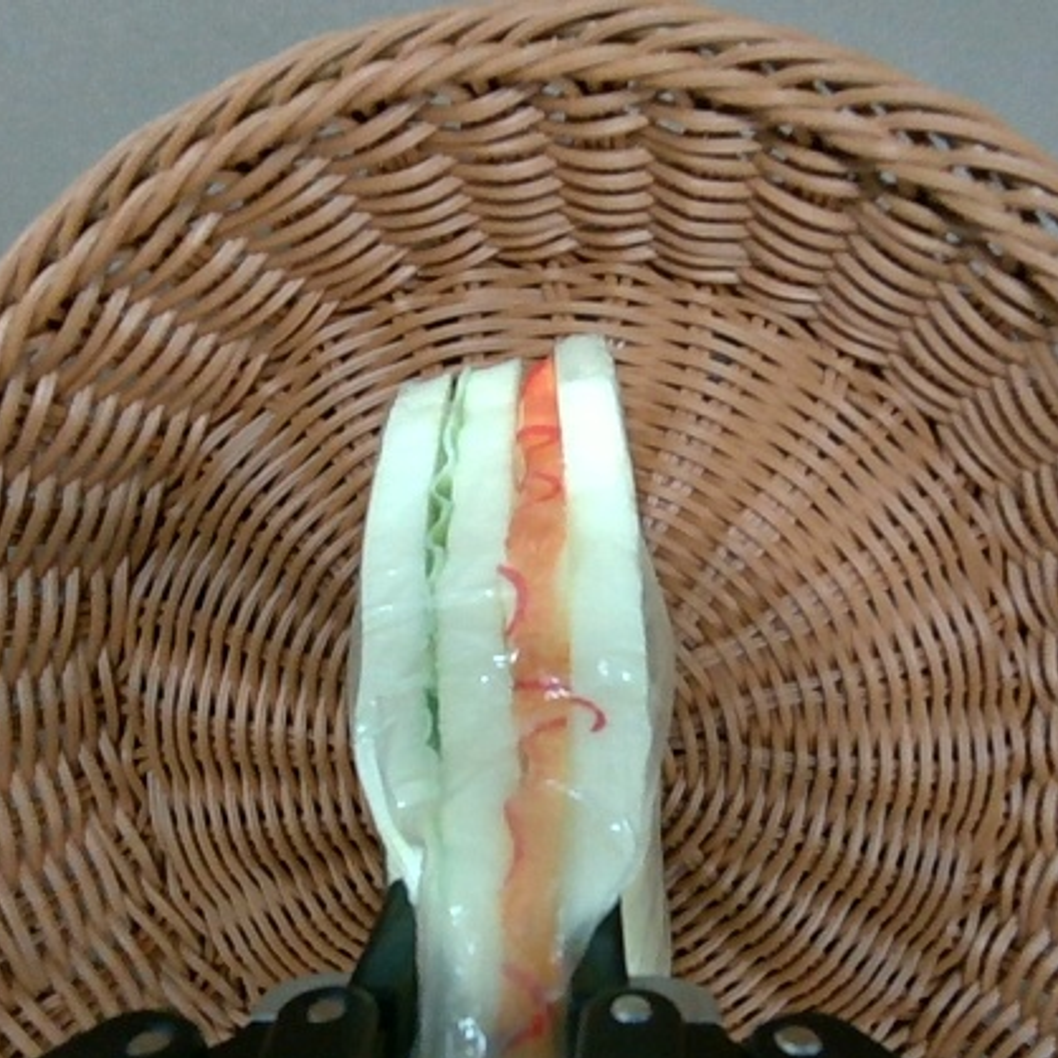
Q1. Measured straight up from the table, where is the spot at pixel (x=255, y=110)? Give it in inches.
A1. 2.1

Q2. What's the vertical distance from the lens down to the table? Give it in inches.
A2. 9.5

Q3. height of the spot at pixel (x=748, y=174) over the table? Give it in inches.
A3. 1.7

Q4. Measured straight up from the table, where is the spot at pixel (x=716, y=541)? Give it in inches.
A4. 0.6

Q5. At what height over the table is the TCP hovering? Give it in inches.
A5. 3.5

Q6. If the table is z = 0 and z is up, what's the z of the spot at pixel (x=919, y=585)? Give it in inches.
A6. 0.6

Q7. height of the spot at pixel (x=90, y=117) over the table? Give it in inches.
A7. 0.0

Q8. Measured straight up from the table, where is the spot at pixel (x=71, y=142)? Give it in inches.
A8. 0.0

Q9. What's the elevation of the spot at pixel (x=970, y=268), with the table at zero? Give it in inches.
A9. 1.9

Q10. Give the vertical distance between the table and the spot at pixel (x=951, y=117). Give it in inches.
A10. 2.3

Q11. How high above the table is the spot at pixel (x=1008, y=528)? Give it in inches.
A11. 0.7

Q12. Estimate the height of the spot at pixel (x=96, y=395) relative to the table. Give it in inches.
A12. 1.5

